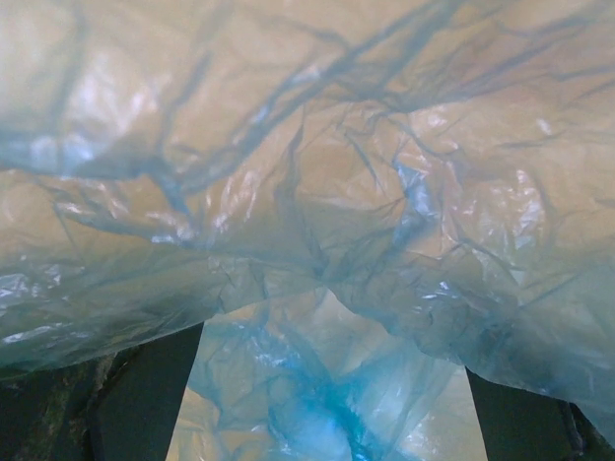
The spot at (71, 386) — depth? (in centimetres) 7.7 cm.
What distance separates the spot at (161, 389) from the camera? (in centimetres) 11.3 cm.
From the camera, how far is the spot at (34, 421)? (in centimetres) 6.7 cm.
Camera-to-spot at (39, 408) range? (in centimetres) 6.9 cm.
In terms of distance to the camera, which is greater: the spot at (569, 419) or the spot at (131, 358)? The spot at (131, 358).
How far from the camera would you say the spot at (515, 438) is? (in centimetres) 9.4 cm.
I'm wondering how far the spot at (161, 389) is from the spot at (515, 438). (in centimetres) 8.8 cm.
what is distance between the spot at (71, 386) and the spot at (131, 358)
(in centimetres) 1.9 cm.
